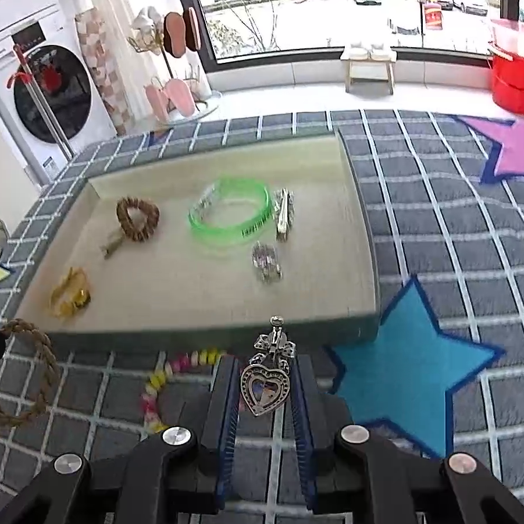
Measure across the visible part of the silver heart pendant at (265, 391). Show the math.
Physical size ≈ 1.7 cm
Endpoints: (265, 366), (265, 413)
Apparent size = 413 - 366 = 47 px
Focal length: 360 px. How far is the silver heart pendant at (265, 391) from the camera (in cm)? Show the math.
Distance = focal length · physical size / apparent size = 360 · 1.7 / 47 = 13.0 cm
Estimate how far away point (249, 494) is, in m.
0.175
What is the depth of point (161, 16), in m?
1.381
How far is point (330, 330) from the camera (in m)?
0.208
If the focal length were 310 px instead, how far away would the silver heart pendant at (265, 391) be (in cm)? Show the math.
Distance = focal length · physical size / apparent size = 310 · 1.7 / 47 = 11.2 cm
